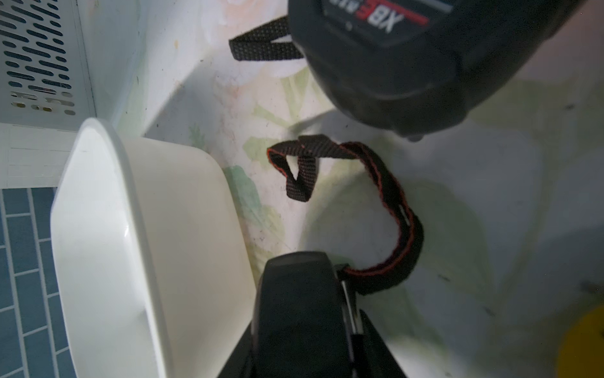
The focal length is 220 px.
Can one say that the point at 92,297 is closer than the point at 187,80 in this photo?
No

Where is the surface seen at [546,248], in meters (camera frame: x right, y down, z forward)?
(0.079, 0.018, 0.068)

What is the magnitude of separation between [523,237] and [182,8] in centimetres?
25.3

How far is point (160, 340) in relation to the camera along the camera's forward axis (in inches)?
3.34

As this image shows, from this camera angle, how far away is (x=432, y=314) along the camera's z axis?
0.088m

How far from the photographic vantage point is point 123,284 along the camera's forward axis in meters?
0.255

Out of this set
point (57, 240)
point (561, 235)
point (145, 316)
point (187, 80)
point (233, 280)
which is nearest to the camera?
point (561, 235)

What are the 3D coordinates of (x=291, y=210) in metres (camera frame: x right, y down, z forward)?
(-0.006, 0.012, 0.128)

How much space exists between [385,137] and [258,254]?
103 mm

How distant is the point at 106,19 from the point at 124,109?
0.364 ft

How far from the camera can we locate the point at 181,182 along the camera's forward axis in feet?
0.400

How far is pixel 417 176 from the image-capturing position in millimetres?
89

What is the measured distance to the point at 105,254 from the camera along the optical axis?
25.0 cm

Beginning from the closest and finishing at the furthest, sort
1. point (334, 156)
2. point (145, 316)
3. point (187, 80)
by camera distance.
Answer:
point (334, 156) → point (187, 80) → point (145, 316)

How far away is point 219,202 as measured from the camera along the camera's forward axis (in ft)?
0.456

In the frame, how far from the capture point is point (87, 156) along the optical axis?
0.484 feet

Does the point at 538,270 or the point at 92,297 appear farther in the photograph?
the point at 92,297

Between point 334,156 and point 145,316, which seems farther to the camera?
point 145,316

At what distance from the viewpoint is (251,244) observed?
0.149 metres

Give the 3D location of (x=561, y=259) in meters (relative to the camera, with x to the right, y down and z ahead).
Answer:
(0.081, 0.020, 0.066)

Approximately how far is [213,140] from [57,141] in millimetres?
324

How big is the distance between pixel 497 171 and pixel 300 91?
0.303 feet

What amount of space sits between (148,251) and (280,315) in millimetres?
65
